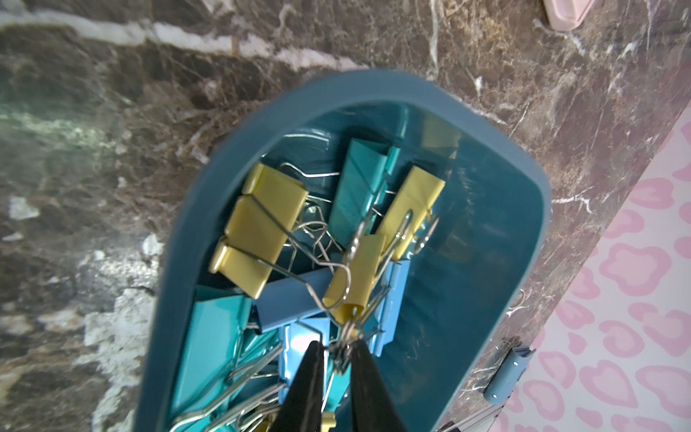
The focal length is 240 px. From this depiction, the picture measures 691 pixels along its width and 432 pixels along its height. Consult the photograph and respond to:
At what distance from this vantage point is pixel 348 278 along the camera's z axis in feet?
0.39

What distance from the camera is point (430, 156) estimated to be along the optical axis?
0.13m

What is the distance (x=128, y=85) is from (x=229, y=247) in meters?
0.06

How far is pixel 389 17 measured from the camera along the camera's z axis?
4.44 inches

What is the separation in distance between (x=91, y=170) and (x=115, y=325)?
66mm

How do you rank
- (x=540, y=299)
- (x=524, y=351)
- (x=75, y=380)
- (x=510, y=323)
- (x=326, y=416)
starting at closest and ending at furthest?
(x=75, y=380) < (x=326, y=416) < (x=510, y=323) < (x=540, y=299) < (x=524, y=351)

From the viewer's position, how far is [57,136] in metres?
0.08

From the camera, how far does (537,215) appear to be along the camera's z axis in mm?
115

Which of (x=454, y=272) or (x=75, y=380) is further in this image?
(x=454, y=272)

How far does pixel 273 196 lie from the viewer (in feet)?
0.33

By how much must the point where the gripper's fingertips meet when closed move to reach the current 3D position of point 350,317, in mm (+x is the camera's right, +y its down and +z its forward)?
(6, -5, 20)

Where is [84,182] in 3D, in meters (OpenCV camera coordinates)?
(-0.089, -0.011, 0.085)

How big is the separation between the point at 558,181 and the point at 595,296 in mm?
415

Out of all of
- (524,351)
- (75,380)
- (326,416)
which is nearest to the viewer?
(75,380)

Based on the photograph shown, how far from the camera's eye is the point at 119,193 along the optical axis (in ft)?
0.30

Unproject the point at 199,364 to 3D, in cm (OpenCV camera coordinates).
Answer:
(-5.7, 5.7, 10.0)

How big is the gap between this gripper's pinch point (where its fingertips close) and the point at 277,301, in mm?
37

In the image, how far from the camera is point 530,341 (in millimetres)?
472

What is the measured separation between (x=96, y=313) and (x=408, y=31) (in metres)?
0.19

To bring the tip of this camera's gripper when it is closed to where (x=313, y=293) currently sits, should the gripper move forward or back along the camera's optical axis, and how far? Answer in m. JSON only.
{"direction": "forward", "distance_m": 0.023}

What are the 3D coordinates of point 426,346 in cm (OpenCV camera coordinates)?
(6.1, 8.5, 16.7)

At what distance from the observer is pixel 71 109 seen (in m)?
0.08

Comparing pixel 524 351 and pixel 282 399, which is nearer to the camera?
pixel 282 399

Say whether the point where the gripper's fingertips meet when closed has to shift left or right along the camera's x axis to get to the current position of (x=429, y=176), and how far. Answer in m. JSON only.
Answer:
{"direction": "right", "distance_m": 0.051}

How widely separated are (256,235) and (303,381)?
0.183ft

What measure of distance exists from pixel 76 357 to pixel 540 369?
0.77 metres

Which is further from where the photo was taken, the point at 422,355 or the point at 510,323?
the point at 510,323
